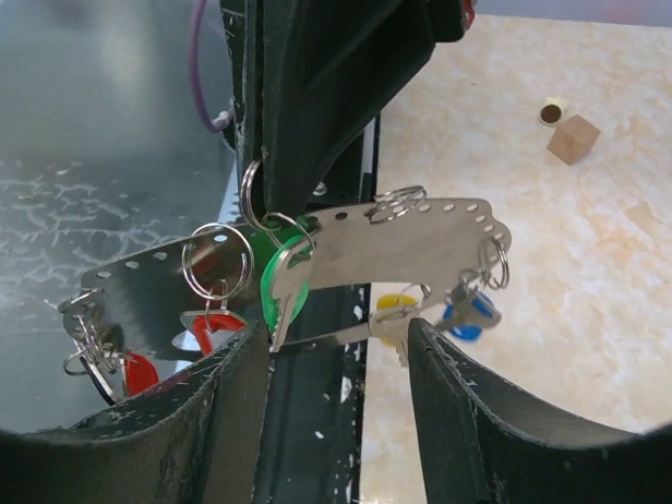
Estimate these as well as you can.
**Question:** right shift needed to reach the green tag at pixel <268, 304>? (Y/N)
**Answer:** N

